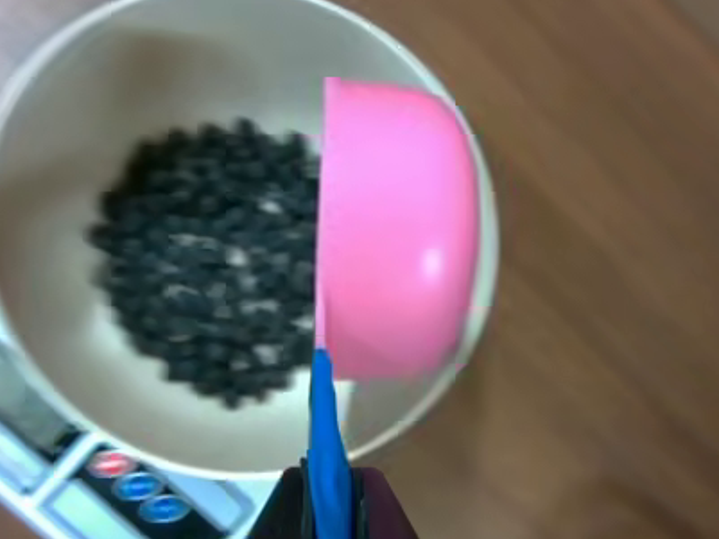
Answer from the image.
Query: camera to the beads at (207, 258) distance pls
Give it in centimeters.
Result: Its depth is about 22.9cm.
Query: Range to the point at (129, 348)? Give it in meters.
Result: It's about 0.215m away.
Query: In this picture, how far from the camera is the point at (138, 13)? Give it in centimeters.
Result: Estimated at 19.0cm.
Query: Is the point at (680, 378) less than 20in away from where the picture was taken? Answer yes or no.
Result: Yes.
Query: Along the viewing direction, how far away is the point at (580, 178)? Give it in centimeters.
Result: I'd estimate 35.4cm.
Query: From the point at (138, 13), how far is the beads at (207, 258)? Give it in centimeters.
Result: About 9.0cm, straight-line.
